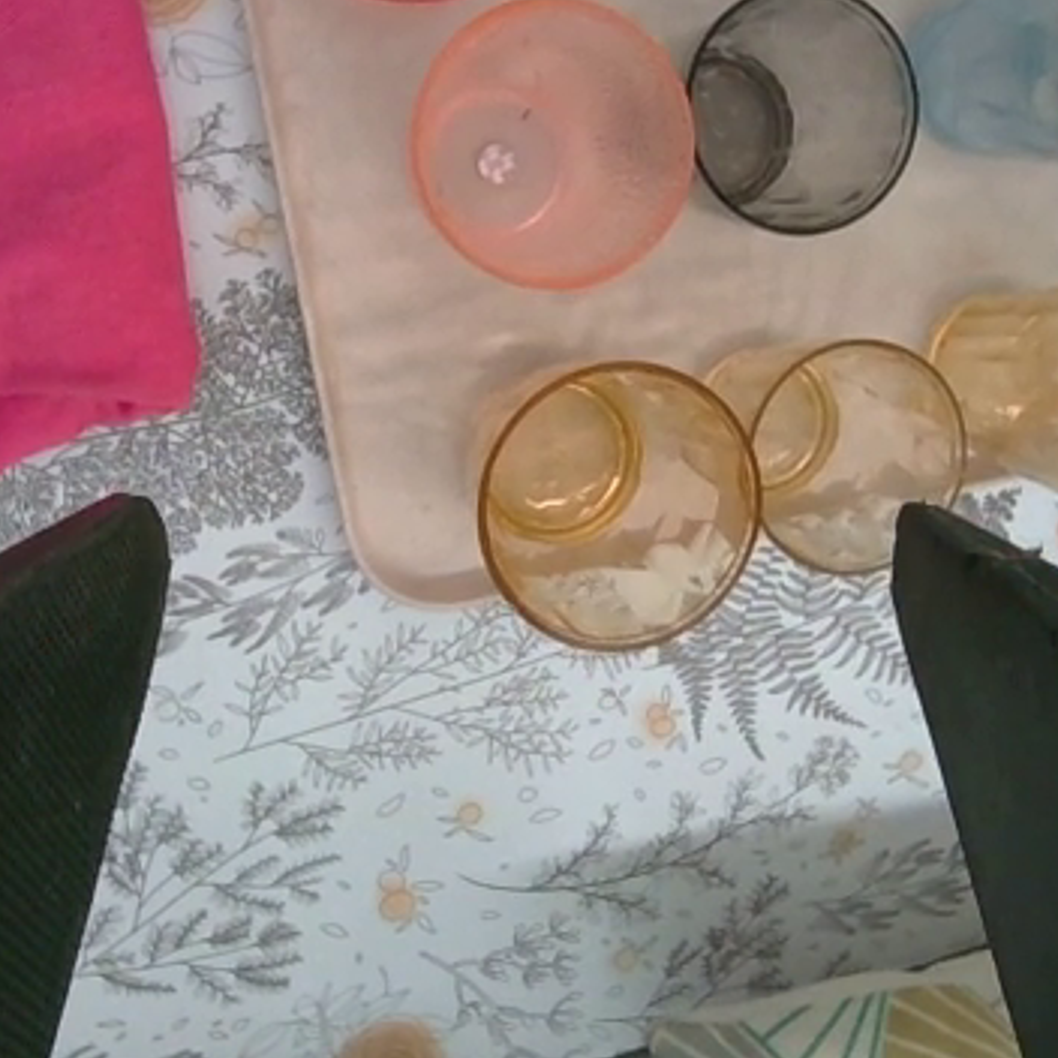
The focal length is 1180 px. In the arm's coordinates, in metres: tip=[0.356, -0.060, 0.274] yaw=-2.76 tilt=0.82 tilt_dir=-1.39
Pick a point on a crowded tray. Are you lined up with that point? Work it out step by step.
Crowded tray: at (371, 299)
Where the gripper would land if lowered vertically: (382, 374)
Offset right in the image ≈ -0.003 m
Offset up in the image ≈ 0.026 m
Image right, in the arm's axes = (cos(yaw), sin(yaw)) = (cos(-2.76), sin(-2.76)) = (-0.928, -0.372)
Image up, in the arm's axes = (-sin(yaw), cos(yaw)) = (0.372, -0.928)
Move = offset right × image right + offset up × image up = -0.003 × (-0.928, -0.372) + 0.026 × (0.372, -0.928) = (0.012, -0.023) m
New position = tip + move = (0.356, -0.060) + (0.012, -0.023) = (0.368, -0.083) m
Length of the move = √(0.012² + (-0.023)²) = 0.026 m
Lined up (within 0.02 m)? 0.026 ≥ 0.02, so no
